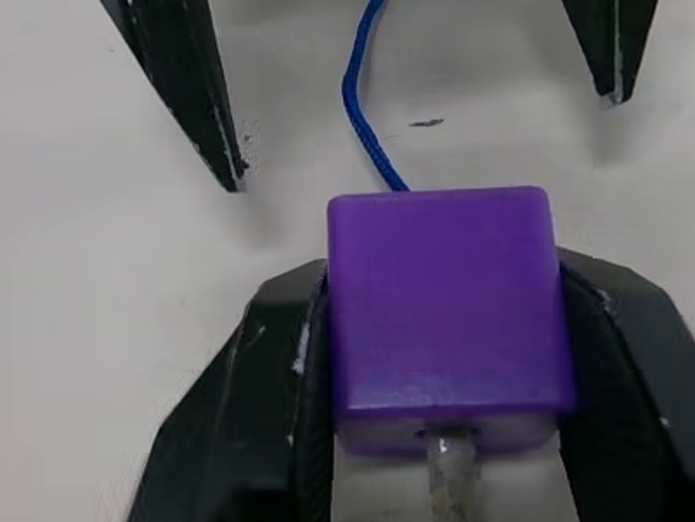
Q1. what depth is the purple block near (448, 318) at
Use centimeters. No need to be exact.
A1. 8 centimetres

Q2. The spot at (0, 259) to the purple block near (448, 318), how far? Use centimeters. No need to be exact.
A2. 8 centimetres

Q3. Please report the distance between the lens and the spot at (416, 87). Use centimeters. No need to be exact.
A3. 13 centimetres

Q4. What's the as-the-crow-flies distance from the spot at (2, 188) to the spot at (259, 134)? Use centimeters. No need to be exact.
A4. 5 centimetres

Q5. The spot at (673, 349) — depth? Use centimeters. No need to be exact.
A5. 7 centimetres

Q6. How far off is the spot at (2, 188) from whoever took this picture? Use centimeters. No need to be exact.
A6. 13 centimetres

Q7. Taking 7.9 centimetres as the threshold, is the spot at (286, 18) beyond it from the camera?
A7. Yes

